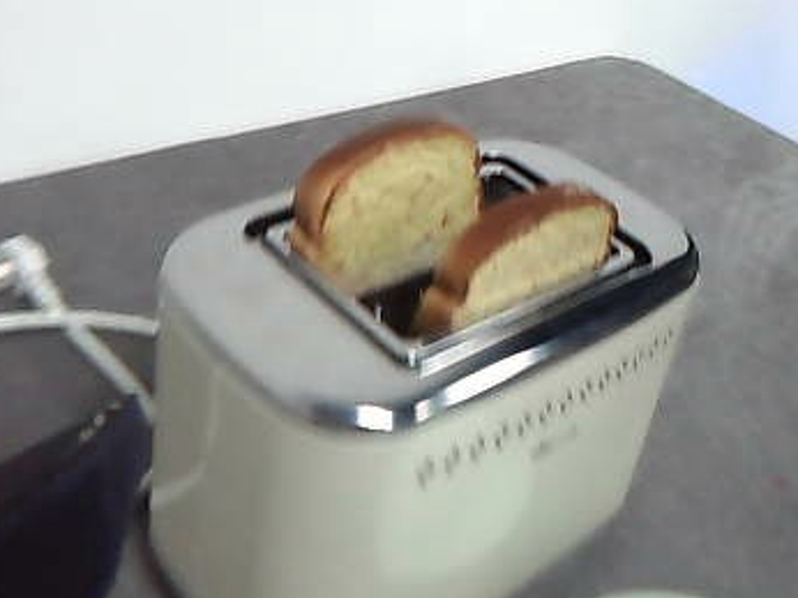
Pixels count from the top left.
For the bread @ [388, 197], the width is 6.6 centimeters.
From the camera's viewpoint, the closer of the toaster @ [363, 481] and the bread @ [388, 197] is the toaster.
